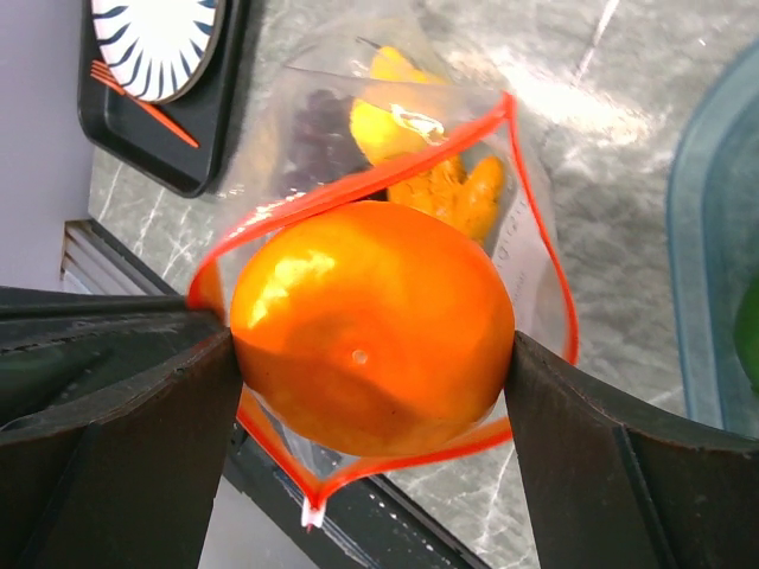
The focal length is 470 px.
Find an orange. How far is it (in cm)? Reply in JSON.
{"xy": [372, 314], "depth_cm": 12.0}
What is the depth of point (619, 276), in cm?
27.7
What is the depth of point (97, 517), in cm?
7.4
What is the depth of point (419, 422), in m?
0.124
